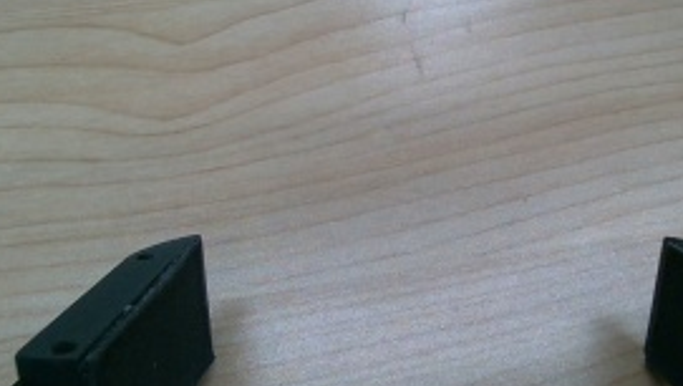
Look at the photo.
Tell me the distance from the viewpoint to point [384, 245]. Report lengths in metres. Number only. 0.111
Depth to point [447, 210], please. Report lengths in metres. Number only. 0.114
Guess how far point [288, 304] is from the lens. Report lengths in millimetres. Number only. 106
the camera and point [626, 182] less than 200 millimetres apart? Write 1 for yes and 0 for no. 1
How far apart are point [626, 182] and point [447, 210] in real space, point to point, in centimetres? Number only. 4.0
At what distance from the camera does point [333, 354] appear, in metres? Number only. 0.100
